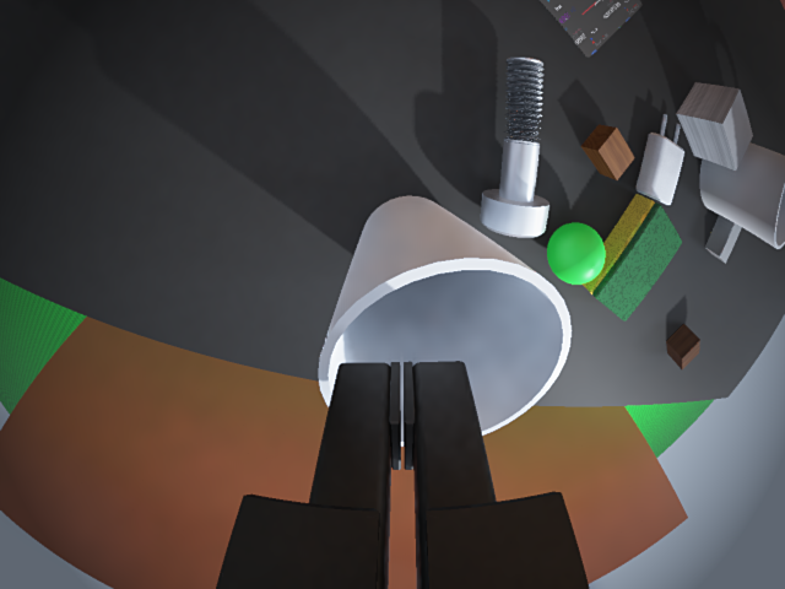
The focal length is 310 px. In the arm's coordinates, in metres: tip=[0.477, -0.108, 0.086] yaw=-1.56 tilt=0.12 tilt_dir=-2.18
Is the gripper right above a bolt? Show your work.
Bolt: pixel (519, 158)
Where the gripper would land: (381, 237)
Gap right in the picture ≈ 0.070 m
Gap up in the picture ≈ 0.049 m
Picture right, in the arm's axes = (cos(yaw), sin(yaw)) = (cos(-1.56), sin(-1.56)) = (0.011, -1.000)
Picture up, in the arm's axes = (-sin(yaw), cos(yaw)) = (1.000, 0.011)
Move = gap right × picture right + gap up × picture up = 0.070 × (0.011, -1.000) + 0.049 × (1.000, 0.011) = (0.050, -0.069) m
New position = tip + move = (0.477, -0.108) + (0.050, -0.069) = (0.527, -0.177) m
Distance to move = √(0.050² + (-0.069)²) = 0.085 m
Lined up (within 0.02 m)? 0.085 ≥ 0.02, so no
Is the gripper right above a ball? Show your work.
Ball: pixel (575, 253)
Where the gripper would land: (381, 237)
Gap right in the picture ≈ 0.112 m
Gap up in the picture ≈ -0.001 m
Picture right, in the arm's axes = (cos(yaw), sin(yaw)) = (cos(-1.56), sin(-1.56)) = (0.011, -1.000)
Picture up, in the arm's axes = (-sin(yaw), cos(yaw)) = (1.000, 0.011)
Move = gap right × picture right + gap up × picture up = 0.112 × (0.011, -1.000) + (-0.001) × (1.000, 0.011) = (0.000, -0.112) m
New position = tip + move = (0.477, -0.108) + (0.000, -0.112) = (0.477, -0.220) m
Distance to move = √(0.000² + (-0.112)²) = 0.112 m
Lined up (within 0.02 m)? 0.112 ≥ 0.02, so no
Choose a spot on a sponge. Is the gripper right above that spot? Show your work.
Sponge: pixel (634, 257)
Where the gripper would land: (381, 237)
Gap right in the picture ≈ 0.176 m
Gap up in the picture ≈ -0.007 m
Picture right, in the arm's axes = (cos(yaw), sin(yaw)) = (cos(-1.56), sin(-1.56)) = (0.011, -1.000)
Picture up, in the arm's axes = (-sin(yaw), cos(yaw)) = (1.000, 0.011)
Move = gap right × picture right + gap up × picture up = 0.176 × (0.011, -1.000) + (-0.007) × (1.000, 0.011) = (-0.005, -0.176) m
New position = tip + move = (0.477, -0.108) + (-0.005, -0.176) = (0.472, -0.284) m
Distance to move = √((-0.005)² + (-0.176)²) = 0.176 m
Lined up (within 0.02 m)? 0.176 ≥ 0.02, so no
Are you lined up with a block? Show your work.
Block: pixel (607, 151)
Where the gripper would land: (381, 237)
Gap right in the picture ≈ 0.137 m
Gap up in the picture ≈ 0.061 m
Picture right, in the arm's axes = (cos(yaw), sin(yaw)) = (cos(-1.56), sin(-1.56)) = (0.011, -1.000)
Picture up, in the arm's axes = (-sin(yaw), cos(yaw)) = (1.000, 0.011)
Move = gap right × picture right + gap up × picture up = 0.137 × (0.011, -1.000) + 0.061 × (1.000, 0.011) = (0.063, -0.136) m
New position = tip + move = (0.477, -0.108) + (0.063, -0.136) = (0.540, -0.244) m
Distance to move = √(0.063² + (-0.136)²) = 0.150 m
Lined up (within 0.02 m)? 0.150 ≥ 0.02, so no
